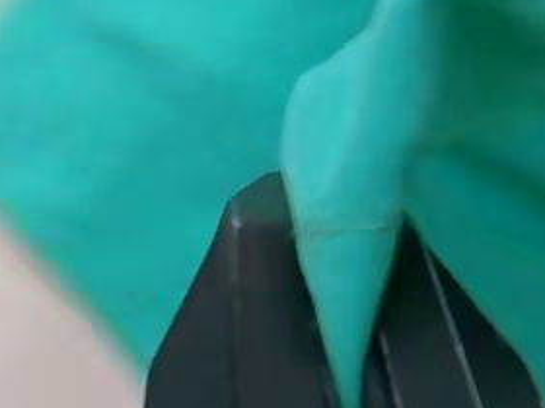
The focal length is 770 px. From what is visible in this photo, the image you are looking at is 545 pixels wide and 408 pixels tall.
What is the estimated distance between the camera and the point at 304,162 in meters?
0.075

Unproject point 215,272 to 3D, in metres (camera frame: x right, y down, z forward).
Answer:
(-0.005, 0.006, 0.068)

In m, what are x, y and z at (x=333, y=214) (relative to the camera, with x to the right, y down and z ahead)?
(0.005, 0.001, 0.069)

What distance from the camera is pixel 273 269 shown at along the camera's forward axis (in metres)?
0.068

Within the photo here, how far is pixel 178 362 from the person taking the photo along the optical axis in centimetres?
6.2

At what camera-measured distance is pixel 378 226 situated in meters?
0.069

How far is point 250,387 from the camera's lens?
0.060 meters

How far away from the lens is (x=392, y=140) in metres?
0.072

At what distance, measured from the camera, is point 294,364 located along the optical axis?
6.2 cm

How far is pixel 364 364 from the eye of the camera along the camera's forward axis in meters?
0.065

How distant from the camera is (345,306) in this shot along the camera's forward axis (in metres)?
0.066

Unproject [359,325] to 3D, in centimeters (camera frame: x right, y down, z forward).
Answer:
(0.7, 1.0, 6.6)
